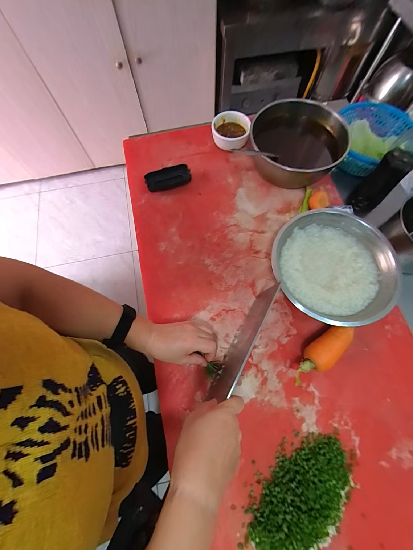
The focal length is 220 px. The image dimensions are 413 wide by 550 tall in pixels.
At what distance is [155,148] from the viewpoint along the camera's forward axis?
1.972 feet

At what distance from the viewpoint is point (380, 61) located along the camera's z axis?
1156 millimetres

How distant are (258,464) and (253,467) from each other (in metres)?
0.010

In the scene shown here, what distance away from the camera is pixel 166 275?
48.8 cm

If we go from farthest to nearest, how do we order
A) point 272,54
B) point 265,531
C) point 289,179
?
point 272,54 → point 289,179 → point 265,531

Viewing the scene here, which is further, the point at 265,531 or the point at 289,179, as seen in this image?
the point at 289,179

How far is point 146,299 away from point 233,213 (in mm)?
285

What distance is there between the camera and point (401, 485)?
363 millimetres

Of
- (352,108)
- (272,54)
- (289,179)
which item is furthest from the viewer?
(272,54)

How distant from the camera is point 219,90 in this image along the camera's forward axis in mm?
1385

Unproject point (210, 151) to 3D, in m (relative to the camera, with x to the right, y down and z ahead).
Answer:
(0.011, -0.334, 0.604)

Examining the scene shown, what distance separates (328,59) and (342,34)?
102 mm

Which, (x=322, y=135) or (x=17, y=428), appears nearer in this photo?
(x=17, y=428)

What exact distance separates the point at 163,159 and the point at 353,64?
4.867 ft

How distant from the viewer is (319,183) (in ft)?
1.850

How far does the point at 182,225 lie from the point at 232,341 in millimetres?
284

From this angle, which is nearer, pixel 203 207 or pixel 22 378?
pixel 22 378

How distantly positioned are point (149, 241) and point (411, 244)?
562 millimetres

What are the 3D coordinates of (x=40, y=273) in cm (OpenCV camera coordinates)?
(-22.5, -0.2, 30.4)

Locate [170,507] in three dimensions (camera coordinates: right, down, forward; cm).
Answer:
(-3.2, 20.8, 20.0)

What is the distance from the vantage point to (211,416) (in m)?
0.261

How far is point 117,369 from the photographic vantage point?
14.36 inches

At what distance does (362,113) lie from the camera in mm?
594
